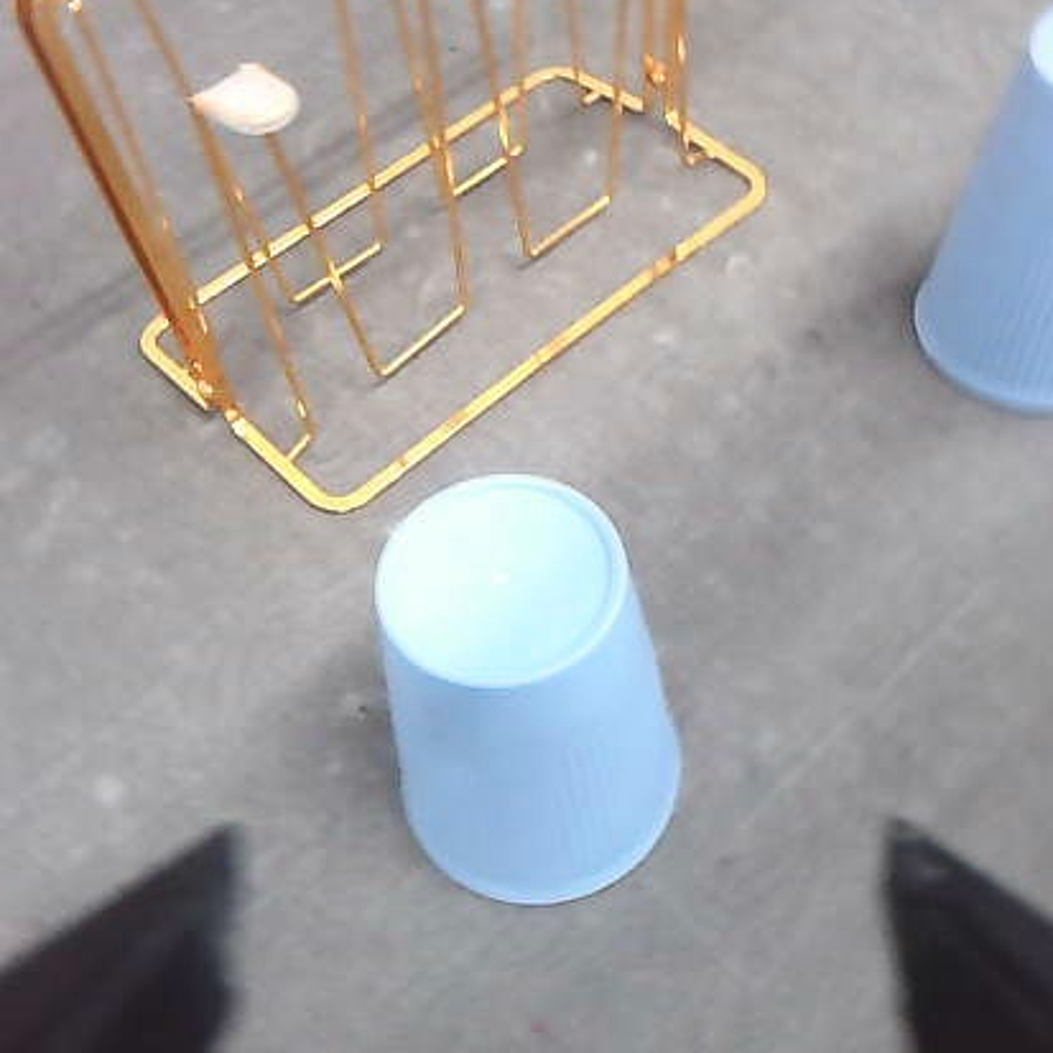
What's the cup at (526, 699)'s width? Give it in centimeters. Answer in JSON.

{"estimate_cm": 6.5}

